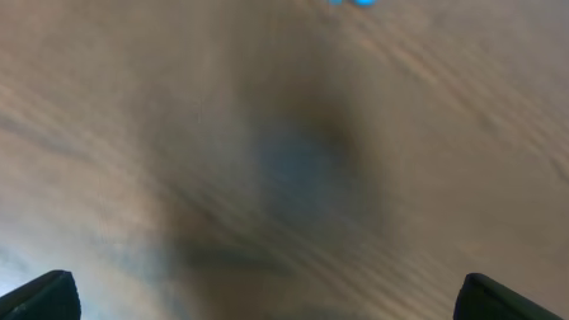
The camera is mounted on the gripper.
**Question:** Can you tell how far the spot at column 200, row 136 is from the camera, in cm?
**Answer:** ~26.8cm

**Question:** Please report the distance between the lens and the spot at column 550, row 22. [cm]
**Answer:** ~41.6cm

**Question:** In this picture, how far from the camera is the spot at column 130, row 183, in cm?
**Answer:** ~24.6cm

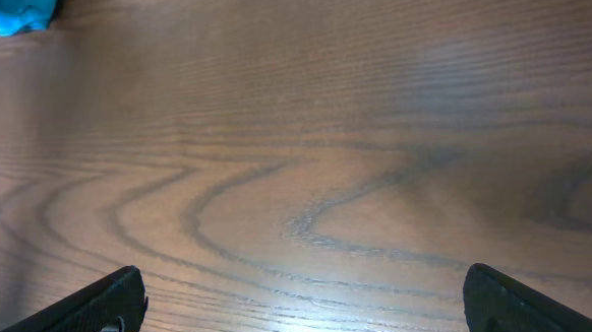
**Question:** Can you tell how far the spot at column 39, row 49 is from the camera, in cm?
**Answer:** ~42.0cm

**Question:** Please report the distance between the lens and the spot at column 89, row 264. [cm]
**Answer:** ~30.1cm

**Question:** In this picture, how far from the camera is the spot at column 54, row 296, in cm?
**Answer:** ~31.2cm

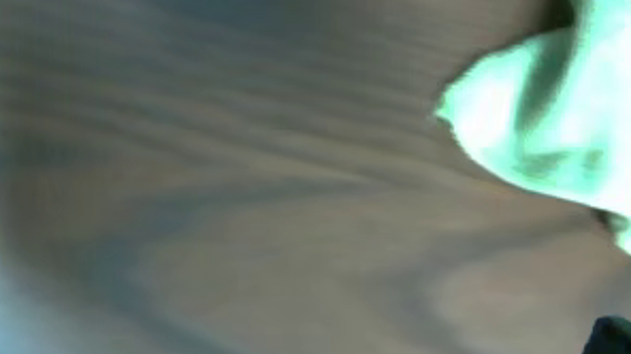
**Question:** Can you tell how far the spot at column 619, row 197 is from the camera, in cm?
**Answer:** ~29.4cm

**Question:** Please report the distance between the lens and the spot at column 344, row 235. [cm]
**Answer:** ~25.6cm

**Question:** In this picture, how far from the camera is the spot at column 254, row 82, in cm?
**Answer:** ~24.1cm

